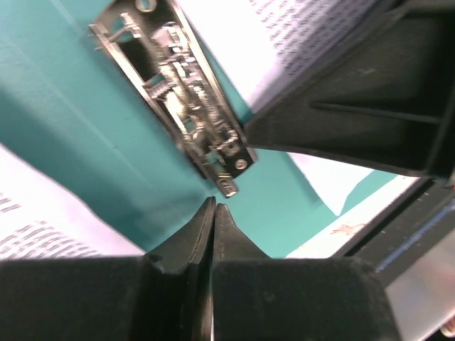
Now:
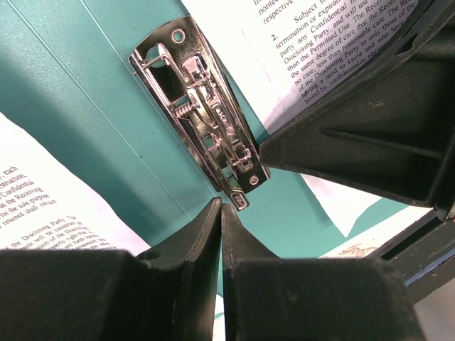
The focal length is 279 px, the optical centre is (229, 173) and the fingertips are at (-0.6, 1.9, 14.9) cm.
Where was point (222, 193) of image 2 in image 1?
[208, 180]
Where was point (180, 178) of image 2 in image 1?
[161, 168]
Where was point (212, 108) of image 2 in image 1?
[191, 86]
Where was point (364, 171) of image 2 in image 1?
[357, 144]
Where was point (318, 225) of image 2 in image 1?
[308, 206]
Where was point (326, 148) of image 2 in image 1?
[316, 123]
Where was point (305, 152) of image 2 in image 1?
[294, 129]
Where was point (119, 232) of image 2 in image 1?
[97, 233]
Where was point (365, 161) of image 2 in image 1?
[358, 134]
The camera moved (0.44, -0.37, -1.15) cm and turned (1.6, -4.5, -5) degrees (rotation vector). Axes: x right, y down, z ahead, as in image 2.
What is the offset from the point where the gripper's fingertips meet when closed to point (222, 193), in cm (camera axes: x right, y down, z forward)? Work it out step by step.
In image 1: (208, 180)
Lens distortion: small
Without the rotation = (208, 180) rotated by (-1.6, 4.5, 5) degrees = (229, 187)
Parallax in x = 229 - 222 = 7 px, too small to triangulate
Depth: about 16.7 cm
Right of the camera = (x - centre x) * depth / focal length = (222 - 229) * 16.7 / 279 = -0.4 cm
Down from the camera = (y - centre y) * depth / focal length = (193 - 173) * 16.7 / 279 = 1.2 cm
From the fingertips = (right, down, depth) - fingertips = (-0.4, 1.2, 16.7) - (-0.6, 1.9, 14.9) = (0.2, -0.7, 1.8) cm
If I closed now, would that point be between the fingertips? no
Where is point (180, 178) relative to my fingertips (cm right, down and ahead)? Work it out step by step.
In image 1: (161, 168)
Lens distortion: small
Without the rotation = (161, 168) rotated by (-1.6, 4.5, 5) degrees = (184, 171)
Parallax in y = 171 - 178 = -7 px, too small to triangulate
Depth: about 15.2 cm
Right of the camera = (x - centre x) * depth / focal length = (180 - 229) * 15.2 / 279 = -2.7 cm
Down from the camera = (y - centre y) * depth / focal length = (178 - 173) * 15.2 / 279 = 0.3 cm
From the fingertips = (right, down, depth) - fingertips = (-2.7, 0.3, 15.2) - (-0.6, 1.9, 14.9) = (-2.1, -1.6, 0.3) cm
If I closed now, would that point be between the fingertips? maybe
